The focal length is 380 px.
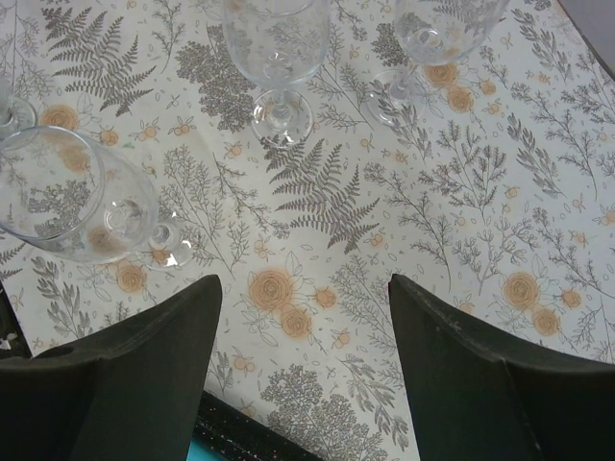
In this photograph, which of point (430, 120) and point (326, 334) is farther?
point (430, 120)

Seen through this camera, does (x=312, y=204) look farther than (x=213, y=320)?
Yes

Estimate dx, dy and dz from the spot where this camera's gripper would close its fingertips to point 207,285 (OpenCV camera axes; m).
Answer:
(-0.034, -0.001, -0.018)

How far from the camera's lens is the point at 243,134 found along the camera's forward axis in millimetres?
408

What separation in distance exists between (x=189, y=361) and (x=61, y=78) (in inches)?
16.98

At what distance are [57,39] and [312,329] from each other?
42.3 cm

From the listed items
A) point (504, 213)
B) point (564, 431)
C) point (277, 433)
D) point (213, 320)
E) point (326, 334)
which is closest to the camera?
point (564, 431)

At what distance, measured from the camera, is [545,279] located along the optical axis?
1.317 ft

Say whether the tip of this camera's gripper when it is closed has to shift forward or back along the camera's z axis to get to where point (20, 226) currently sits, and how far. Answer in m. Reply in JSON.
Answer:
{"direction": "forward", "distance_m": 0.044}

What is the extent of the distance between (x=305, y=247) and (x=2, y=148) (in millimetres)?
259

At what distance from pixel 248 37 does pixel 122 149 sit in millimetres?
228

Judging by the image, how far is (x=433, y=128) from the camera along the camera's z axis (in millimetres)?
421

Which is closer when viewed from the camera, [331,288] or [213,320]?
[213,320]

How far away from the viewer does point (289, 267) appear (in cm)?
38.9

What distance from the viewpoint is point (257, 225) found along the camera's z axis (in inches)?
15.52

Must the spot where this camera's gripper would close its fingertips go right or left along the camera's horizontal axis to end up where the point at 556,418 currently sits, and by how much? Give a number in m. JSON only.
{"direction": "right", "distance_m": 0.037}

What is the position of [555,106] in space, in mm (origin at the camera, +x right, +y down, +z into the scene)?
(288, -149, 434)

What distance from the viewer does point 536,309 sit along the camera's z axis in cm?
39.6

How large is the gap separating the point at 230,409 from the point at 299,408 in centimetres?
6.9

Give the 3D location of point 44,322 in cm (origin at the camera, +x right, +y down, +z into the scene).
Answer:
(-26.0, 8.7, 36.9)

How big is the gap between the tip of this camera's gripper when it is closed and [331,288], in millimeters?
243

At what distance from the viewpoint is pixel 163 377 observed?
3.63 inches

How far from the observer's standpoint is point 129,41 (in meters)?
0.418

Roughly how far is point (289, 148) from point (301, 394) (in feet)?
0.833

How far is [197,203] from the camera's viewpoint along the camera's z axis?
1.295 ft

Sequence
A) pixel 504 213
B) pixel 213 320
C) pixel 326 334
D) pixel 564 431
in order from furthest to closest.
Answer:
pixel 504 213
pixel 326 334
pixel 213 320
pixel 564 431

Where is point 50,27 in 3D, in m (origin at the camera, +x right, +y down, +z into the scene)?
(-0.287, -0.231, 0.416)
